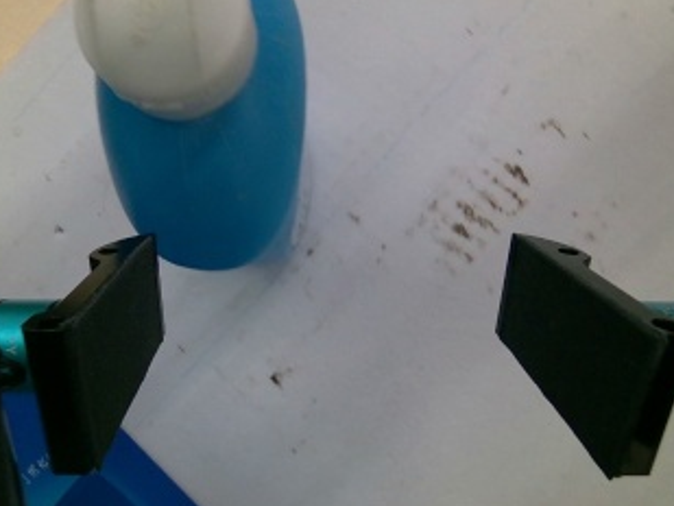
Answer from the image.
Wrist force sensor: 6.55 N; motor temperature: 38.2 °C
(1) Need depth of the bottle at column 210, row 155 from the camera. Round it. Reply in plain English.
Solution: The bottle at column 210, row 155 sits 4 inches from the camera.
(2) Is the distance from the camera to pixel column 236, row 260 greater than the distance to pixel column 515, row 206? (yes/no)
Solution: no
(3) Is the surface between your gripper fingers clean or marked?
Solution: Marked with dark smudges
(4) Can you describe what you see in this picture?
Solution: I see a blue bottle with a white cap on a scuffed white surface, with two black gripper fingers spread apart and a blue object at the lower left.
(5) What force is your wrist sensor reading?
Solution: 6.55 N
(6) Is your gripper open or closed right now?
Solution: My gripper is open.
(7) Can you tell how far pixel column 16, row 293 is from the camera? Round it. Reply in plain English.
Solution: Pixel column 16, row 293 has a depth from the camera of 10 inches.
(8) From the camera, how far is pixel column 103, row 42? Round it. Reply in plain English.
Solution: The z-distance from the camera to pixel column 103, row 42 is 3 inches.
